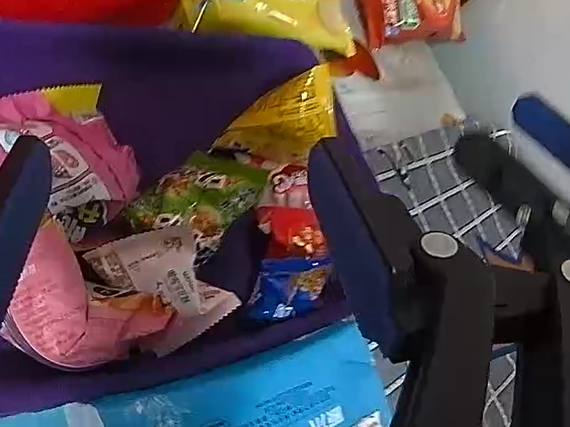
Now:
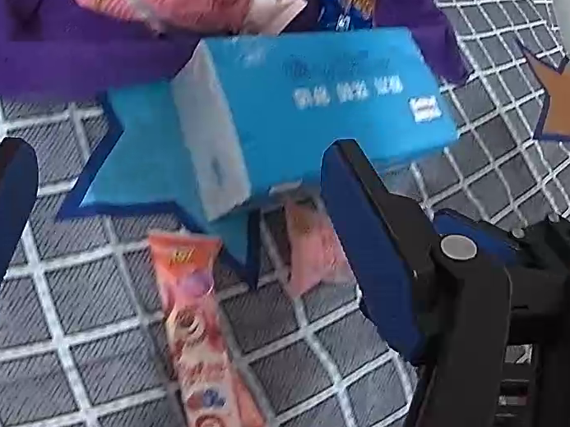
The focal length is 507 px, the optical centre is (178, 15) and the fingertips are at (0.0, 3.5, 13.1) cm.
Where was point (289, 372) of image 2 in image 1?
out of view
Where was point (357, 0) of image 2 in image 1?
[304, 281]
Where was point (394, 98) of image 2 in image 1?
out of view
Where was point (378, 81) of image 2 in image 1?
[314, 421]
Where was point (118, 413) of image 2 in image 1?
out of view
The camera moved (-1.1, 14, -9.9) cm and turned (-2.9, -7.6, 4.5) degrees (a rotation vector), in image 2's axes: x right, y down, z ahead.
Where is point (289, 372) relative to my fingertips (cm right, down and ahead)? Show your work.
Match in image 1: out of view, so can't triangulate
Depth by eye ≈ 20.8 cm
Right of the camera ≈ 5.7 cm
Down from the camera ≈ 18.3 cm
From the fingertips = (right, down, depth) - fingertips = (5.7, 18.3, 20.8) - (0.0, 3.5, 13.1) = (5.7, 14.8, 7.7) cm
Between the fingers? no
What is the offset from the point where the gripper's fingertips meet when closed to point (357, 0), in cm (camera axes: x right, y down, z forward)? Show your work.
Match in image 1: (304, 281)
Lens distortion: too large to triangulate
Depth by eye ≈ 34.1 cm
Right of the camera ≈ 12.6 cm
Down from the camera ≈ -1.1 cm
From the fingertips = (right, down, depth) - fingertips = (12.6, -1.1, 34.1) - (0.0, 3.5, 13.1) = (12.6, -4.6, 21.0) cm
Between the fingers? no
